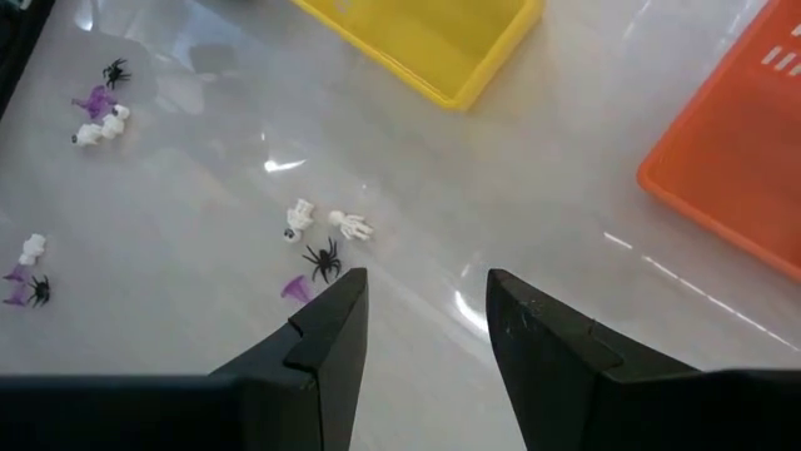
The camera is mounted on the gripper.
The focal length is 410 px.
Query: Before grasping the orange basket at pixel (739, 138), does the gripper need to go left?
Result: nope
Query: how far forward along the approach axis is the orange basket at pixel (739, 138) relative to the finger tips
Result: about 0.137 meters
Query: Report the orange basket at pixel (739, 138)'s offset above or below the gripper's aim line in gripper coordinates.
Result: 0.021 meters up
